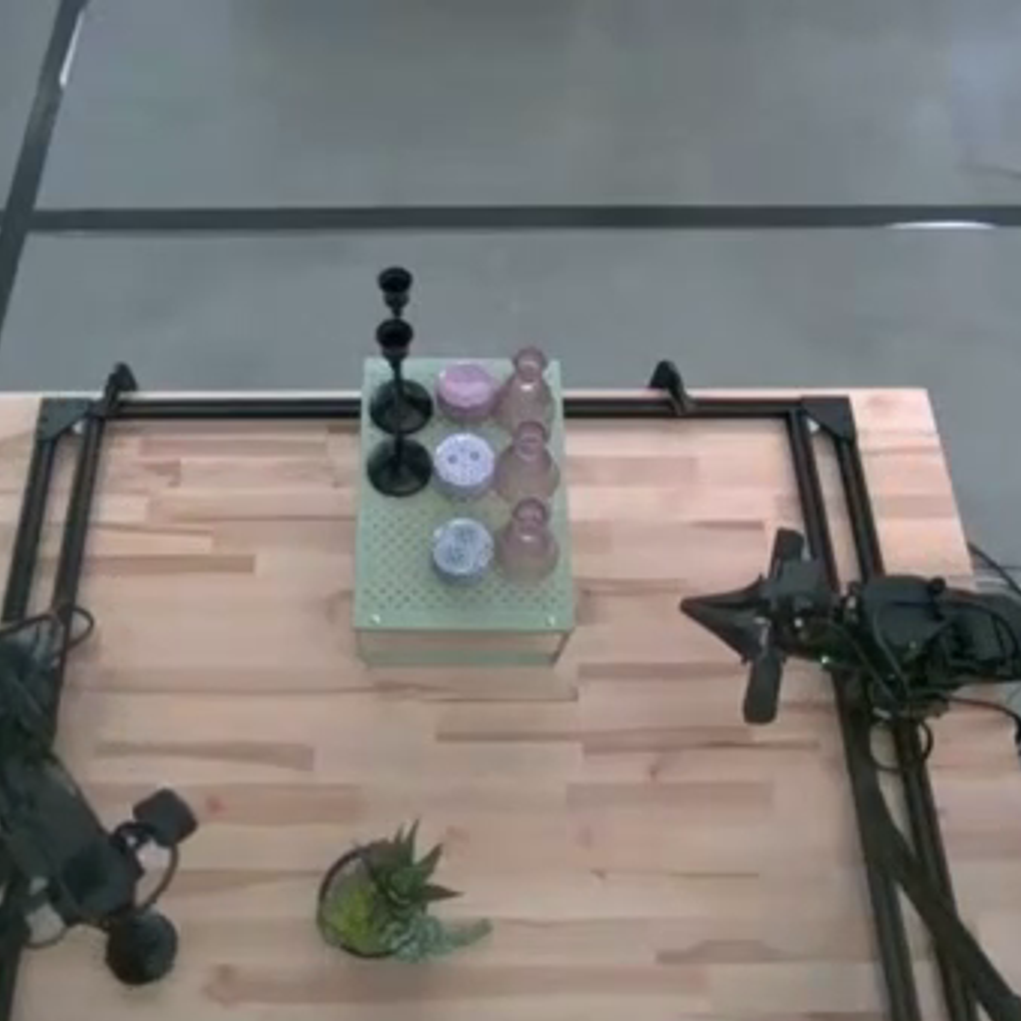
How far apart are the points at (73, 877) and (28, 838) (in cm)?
6.7
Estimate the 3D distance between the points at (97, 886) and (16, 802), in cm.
9.8
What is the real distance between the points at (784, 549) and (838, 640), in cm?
10.5
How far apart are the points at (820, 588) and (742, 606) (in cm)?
8.3
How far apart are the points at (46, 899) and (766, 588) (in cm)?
68.6
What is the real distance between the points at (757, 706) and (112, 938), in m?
0.59
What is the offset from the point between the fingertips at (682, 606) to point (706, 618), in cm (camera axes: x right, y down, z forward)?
1.8, 1.0, -1.9
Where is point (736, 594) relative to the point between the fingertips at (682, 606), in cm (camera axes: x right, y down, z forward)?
4.6, -1.3, -2.0
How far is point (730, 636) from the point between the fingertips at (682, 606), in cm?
5.3
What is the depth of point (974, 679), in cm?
82.9
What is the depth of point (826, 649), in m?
0.86
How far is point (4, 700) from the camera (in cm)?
73.1
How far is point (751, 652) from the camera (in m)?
0.89
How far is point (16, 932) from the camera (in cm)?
74.1
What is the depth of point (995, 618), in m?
0.83
